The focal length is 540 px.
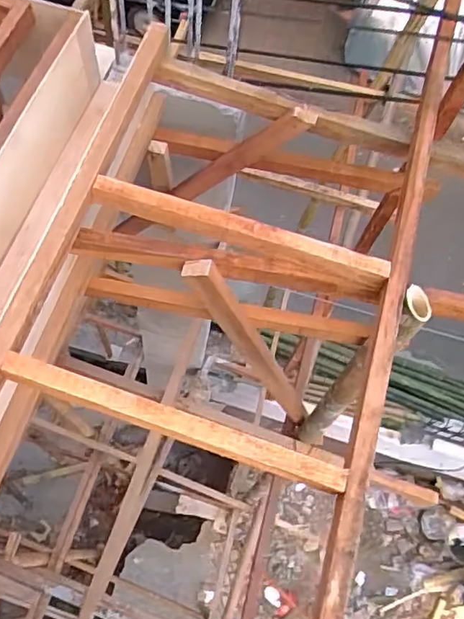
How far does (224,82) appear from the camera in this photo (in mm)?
1330

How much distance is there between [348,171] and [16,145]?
2.877 ft

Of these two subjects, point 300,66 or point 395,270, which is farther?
point 300,66

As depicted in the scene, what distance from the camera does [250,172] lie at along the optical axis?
2.47m

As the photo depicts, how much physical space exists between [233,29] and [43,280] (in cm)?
84.0

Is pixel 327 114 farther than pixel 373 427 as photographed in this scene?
Yes

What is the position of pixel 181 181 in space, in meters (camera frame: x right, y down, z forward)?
(-0.153, -0.383, 1.605)

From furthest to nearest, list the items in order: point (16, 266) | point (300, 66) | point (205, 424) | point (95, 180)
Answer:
point (300, 66) → point (16, 266) → point (95, 180) → point (205, 424)

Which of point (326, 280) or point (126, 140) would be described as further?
point (126, 140)

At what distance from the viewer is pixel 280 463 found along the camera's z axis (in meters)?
0.93

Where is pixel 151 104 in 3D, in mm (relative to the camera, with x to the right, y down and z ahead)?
(-226, -575, 1487)

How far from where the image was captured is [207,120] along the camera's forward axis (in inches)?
58.59

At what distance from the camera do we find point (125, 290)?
4.443ft

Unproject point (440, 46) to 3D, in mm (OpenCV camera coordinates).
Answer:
(549, -693, 1425)

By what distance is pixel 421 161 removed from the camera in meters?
1.22

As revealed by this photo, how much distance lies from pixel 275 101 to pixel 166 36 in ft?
1.04

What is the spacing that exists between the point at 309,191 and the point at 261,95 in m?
1.23

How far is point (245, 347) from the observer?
1.40 meters

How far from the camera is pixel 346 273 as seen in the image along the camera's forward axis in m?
1.12

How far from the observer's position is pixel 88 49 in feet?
4.61

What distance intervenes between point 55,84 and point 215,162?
0.47 m

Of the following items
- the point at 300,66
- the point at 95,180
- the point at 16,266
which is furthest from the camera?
the point at 300,66

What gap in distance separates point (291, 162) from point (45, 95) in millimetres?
666
